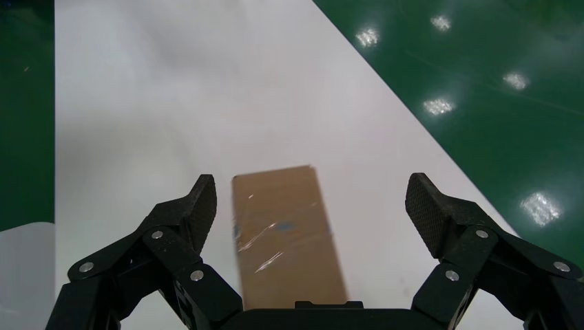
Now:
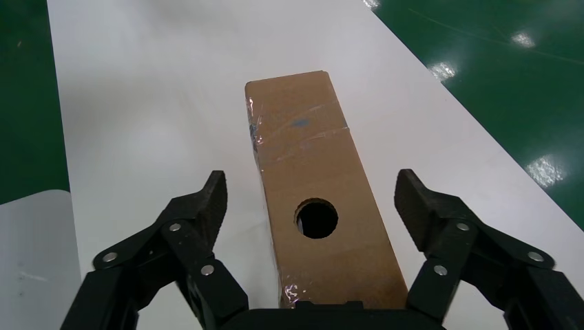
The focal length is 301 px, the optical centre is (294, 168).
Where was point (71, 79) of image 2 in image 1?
[72, 116]
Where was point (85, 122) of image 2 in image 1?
[82, 160]
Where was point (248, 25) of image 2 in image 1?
[249, 71]
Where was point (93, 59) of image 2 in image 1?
[95, 97]
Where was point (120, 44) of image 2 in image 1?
[123, 83]
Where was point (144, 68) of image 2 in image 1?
[145, 109]
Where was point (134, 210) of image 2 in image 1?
hidden
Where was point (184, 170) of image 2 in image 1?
hidden
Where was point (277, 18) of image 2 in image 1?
[277, 65]
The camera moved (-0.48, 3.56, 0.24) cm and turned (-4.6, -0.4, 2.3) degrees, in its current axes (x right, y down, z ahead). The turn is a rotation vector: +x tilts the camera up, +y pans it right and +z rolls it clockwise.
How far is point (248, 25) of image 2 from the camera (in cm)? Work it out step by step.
In image 1: (249, 71)
Lens distortion: small
With the camera's turn undone = (249, 71) rotated by (4.6, 0.4, -2.3) degrees = (245, 46)
Shift in y = 46 - 25 = 21 px
Pixels from centre = 46 - 168 = -122 px
Depth = (focal length * move down - pixels from centre * move ahead) / shift = (301 * 3.56 - (-122) * 0.24) / 21 = (1071.56 - (-29.28)) / 21 = 1100.84 / 21 = 52.4 cm
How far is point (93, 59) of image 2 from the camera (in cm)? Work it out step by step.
In image 1: (95, 97)
Lens distortion: small
With the camera's turn undone = (95, 97) rotated by (4.6, 0.4, -2.3) degrees = (91, 80)
Shift in y = 80 - 59 = 21 px
Pixels from centre = 80 - 168 = -88 px
Depth = (focal length * move down - pixels from centre * move ahead) / shift = (301 * 3.56 - (-88) * 0.24) / 21 = (1071.56 - (-21.12)) / 21 = 1092.68 / 21 = 52.0 cm
